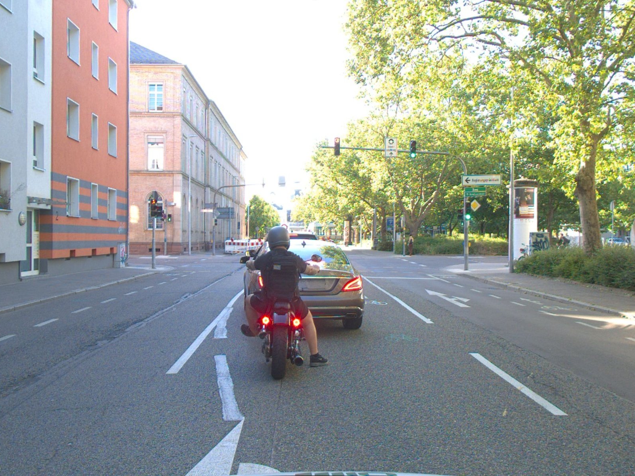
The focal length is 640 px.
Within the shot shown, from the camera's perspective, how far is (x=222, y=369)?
7222 mm

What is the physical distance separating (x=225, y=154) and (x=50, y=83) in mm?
53073

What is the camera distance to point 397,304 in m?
14.6

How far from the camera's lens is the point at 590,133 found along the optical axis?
20.1m

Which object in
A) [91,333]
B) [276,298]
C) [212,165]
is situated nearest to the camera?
[276,298]

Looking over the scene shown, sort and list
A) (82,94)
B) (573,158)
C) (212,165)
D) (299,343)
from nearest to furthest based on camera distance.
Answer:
(299,343) → (573,158) → (82,94) → (212,165)

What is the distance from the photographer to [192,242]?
5276cm

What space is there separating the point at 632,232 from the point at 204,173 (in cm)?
4604

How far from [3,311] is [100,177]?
47.7ft

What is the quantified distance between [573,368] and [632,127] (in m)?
21.0

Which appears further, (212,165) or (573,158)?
(212,165)

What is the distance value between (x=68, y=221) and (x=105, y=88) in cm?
700

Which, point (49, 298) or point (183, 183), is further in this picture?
point (183, 183)

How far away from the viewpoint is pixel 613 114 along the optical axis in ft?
69.2

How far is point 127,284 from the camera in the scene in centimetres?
2139

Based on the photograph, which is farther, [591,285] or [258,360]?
[591,285]

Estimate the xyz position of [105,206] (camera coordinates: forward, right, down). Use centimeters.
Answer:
(2752, -915, -128)

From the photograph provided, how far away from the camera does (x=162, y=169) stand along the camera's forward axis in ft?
159

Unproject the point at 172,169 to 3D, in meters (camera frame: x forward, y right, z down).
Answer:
(48.08, -10.95, -4.90)

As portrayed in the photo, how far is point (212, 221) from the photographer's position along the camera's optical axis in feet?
207

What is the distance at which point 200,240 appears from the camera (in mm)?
57319

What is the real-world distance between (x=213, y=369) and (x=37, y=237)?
16372mm

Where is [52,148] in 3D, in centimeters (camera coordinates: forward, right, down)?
(2176, -905, -293)
